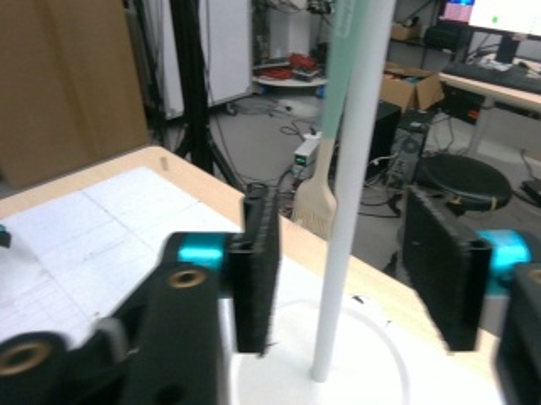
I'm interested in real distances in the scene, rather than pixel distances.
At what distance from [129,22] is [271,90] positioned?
1379 millimetres

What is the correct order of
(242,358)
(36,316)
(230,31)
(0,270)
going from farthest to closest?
1. (230,31)
2. (0,270)
3. (36,316)
4. (242,358)

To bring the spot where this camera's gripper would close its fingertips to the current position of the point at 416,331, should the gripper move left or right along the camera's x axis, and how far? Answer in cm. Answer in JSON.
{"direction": "right", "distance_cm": 17.6}

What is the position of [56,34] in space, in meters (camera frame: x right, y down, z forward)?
(-0.961, -0.762, 1.745)

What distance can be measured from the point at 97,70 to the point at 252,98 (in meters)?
1.35

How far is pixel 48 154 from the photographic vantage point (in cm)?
191.6

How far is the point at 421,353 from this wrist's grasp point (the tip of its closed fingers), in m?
0.41

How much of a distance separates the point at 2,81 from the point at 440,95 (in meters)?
2.65

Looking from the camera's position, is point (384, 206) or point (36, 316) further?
point (384, 206)

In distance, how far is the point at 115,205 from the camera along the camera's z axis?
0.70m

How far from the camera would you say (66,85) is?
1859 mm

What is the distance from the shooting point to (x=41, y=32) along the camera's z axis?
1.70 metres

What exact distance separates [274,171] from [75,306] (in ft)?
5.38

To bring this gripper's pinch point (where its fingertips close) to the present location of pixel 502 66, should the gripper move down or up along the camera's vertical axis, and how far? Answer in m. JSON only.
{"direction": "up", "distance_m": 0.606}

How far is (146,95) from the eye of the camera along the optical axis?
2.34 m

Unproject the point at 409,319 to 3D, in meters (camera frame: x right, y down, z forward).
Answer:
(0.193, 0.162, 0.490)

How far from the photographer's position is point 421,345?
17.55 inches

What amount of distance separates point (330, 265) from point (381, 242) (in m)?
1.42

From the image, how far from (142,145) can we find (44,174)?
1.792 ft

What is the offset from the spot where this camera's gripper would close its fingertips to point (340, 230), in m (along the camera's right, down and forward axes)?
(0.032, 0.014, 0.153)

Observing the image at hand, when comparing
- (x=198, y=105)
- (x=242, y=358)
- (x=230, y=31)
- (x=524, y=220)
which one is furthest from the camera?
(x=230, y=31)

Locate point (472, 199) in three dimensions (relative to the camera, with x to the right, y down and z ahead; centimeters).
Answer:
(62.1, -0.8, 107.4)

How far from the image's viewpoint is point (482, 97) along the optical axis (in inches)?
102.11

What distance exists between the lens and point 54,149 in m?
1.93

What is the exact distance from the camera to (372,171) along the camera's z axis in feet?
6.20

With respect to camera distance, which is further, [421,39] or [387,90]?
[421,39]

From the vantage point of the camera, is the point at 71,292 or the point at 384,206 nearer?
the point at 71,292
